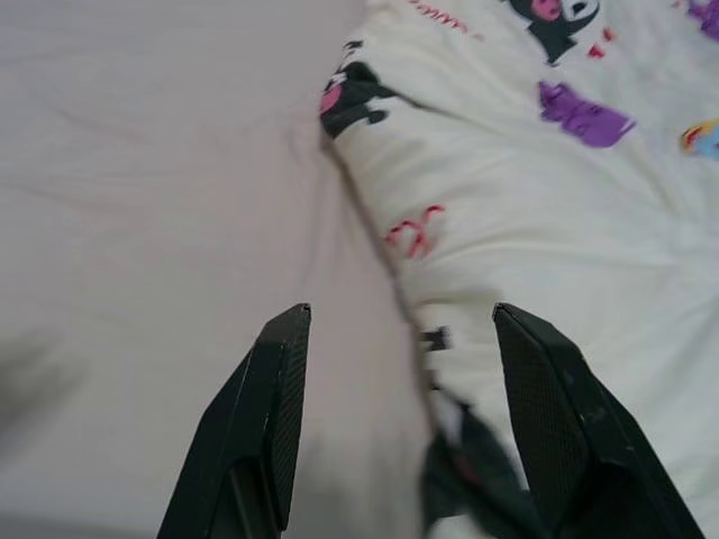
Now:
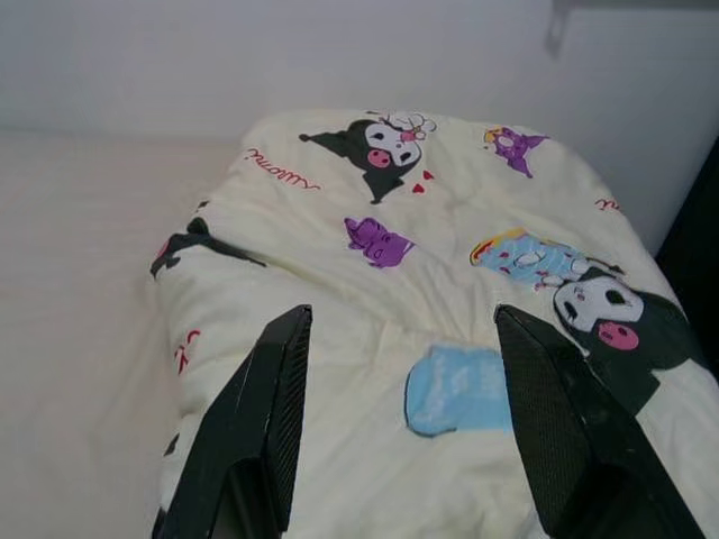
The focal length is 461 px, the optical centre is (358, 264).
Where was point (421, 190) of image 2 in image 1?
[600, 53]
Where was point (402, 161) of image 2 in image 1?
[575, 13]
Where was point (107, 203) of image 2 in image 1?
[210, 33]
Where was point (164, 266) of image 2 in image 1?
[364, 121]
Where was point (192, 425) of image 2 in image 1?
[463, 319]
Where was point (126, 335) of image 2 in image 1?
[294, 200]
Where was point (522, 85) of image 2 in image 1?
out of view
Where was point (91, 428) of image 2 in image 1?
[292, 306]
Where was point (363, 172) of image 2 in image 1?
[528, 23]
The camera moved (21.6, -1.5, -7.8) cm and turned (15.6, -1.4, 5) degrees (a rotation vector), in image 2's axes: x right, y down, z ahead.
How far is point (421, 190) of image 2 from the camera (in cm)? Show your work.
In image 1: (600, 53)
Lens distortion: small
With the camera's turn undone = (600, 53) rotated by (-15.6, 1.4, -5) degrees = (580, 171)
Shift in x = 580 − 421 = 159 px
Pixels from centre = 580 − 358 = 222 px
Depth = (focal length × move right − pixels from centre × move ahead) ÷ shift = (461 × 21.6 − 222 × (-7.8)) ÷ 159 = (9957.6 − (-1731.6)) ÷ 159 = 11689.2 ÷ 159 = 73.5 cm
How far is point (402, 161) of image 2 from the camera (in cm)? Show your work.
In image 1: (575, 13)
Lens distortion: small
With the camera's turn undone = (575, 13) rotated by (-15.6, 1.4, -5) degrees = (550, 140)
Shift in x = 550 − 402 = 148 px
Pixels from centre = 550 − 358 = 192 px
Depth = (focal length × move right − pixels from centre × move ahead) ÷ shift = (461 × 21.6 − 192 × (-7.8)) ÷ 148 = (9957.6 − (-1497.6)) ÷ 148 = 11455.2 ÷ 148 = 77.4 cm
